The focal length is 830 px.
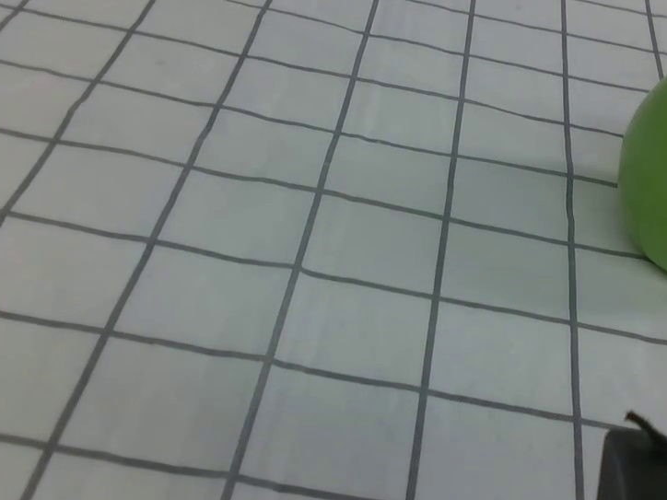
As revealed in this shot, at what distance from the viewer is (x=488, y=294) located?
27.8cm

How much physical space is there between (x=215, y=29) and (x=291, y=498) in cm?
22.7

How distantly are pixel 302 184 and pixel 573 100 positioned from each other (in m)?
0.141

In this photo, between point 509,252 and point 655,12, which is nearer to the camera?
point 509,252

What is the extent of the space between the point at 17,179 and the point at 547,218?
187 mm

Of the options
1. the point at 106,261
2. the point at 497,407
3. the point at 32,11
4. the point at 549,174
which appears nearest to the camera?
the point at 497,407

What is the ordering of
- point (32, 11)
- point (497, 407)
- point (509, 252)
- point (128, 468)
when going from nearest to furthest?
point (128, 468) < point (497, 407) < point (509, 252) < point (32, 11)

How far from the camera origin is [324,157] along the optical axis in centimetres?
31.9

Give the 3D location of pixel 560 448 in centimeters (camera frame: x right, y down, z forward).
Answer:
(6.6, 5.8, 23.7)

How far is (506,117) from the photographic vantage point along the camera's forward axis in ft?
1.158

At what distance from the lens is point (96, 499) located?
0.700ft

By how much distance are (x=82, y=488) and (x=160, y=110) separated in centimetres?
15.9

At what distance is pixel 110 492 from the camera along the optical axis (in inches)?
8.47

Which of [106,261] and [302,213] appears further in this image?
[302,213]

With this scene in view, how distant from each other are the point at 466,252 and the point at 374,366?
6.3cm

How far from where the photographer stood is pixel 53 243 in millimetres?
273

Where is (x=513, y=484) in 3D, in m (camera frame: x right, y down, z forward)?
(0.050, 0.066, 0.227)

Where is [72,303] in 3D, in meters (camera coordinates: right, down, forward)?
(-0.077, 0.016, 0.257)

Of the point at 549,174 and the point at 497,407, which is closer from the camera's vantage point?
the point at 497,407

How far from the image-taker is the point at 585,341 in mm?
268

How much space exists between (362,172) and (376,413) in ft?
0.354

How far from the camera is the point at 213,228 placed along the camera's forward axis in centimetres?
28.5

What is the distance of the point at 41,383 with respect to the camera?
0.774 ft
